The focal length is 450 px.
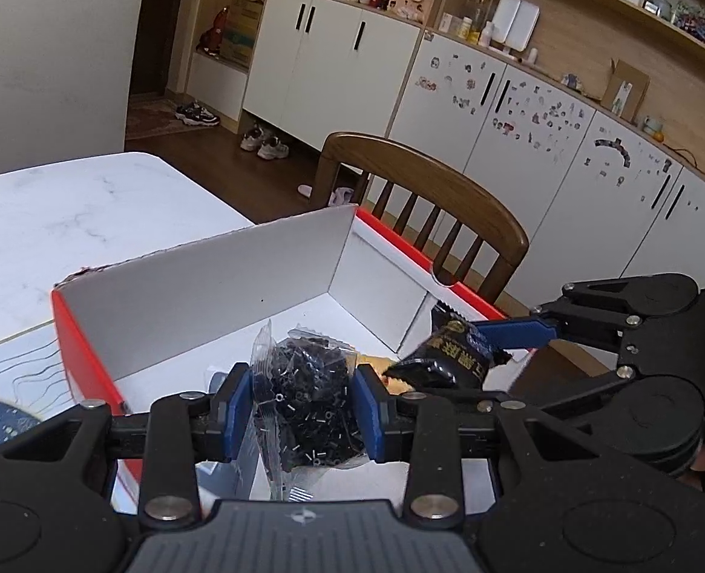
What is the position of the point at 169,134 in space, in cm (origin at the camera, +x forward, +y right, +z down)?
(243.6, -107.9, -90.7)

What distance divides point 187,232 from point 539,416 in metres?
0.465

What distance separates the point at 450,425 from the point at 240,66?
2.813m

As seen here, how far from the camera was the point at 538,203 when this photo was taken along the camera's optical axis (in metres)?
1.730

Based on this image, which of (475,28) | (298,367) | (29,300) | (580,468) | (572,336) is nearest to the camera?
(580,468)

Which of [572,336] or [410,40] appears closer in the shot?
[572,336]

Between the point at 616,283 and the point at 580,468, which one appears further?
the point at 616,283

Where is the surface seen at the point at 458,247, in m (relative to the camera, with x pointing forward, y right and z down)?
(1.988, 0.476, -0.169)

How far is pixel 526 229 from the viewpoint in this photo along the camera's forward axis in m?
1.799

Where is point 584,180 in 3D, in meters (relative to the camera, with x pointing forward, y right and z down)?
(1.587, 0.928, -0.401)

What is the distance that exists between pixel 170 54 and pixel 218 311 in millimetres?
3064

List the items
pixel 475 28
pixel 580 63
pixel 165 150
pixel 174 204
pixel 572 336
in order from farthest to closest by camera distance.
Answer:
pixel 165 150, pixel 475 28, pixel 580 63, pixel 174 204, pixel 572 336

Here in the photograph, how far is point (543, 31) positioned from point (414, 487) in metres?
2.208

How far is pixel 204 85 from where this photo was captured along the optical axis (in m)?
2.680

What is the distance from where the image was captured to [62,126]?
1.021 metres

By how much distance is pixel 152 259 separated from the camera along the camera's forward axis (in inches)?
10.77

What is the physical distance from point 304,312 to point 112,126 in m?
1.114

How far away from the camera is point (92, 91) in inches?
41.02

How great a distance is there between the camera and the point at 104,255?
1.351 feet

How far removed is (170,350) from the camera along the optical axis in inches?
13.33

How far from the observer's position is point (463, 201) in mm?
830

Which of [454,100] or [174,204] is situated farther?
[454,100]

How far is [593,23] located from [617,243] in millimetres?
976
